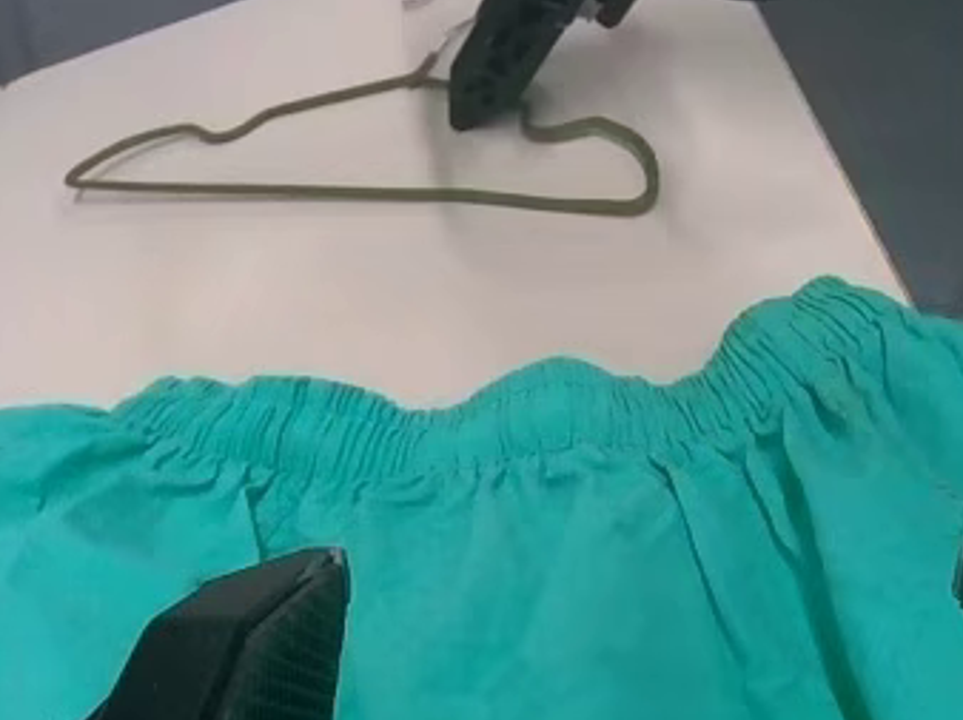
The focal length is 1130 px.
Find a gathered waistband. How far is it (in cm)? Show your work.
Position in the image: (320, 428)
Opposite edges: (187, 451), (883, 345)
Apparent span = √((883 − 187)² + (451 − 345)²) = 704 px
Physical span ≈ 18.2 cm
Depth = focal length × physical span ÷ apparent span = 1130 × 18.2 ÷ 704 = 29.2 cm
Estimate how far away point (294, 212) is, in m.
0.432
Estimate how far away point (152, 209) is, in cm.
46.5
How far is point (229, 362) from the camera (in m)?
0.380
